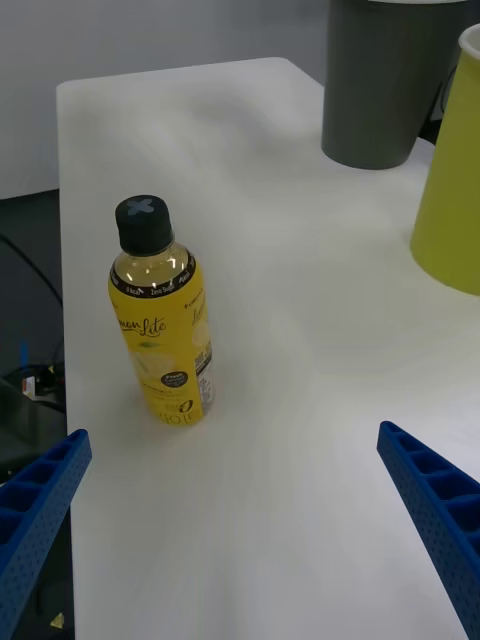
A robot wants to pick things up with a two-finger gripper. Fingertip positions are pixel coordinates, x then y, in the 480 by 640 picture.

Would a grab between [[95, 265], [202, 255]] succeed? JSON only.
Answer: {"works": true}

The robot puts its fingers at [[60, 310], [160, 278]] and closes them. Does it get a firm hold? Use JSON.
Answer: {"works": false, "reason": "slips"}

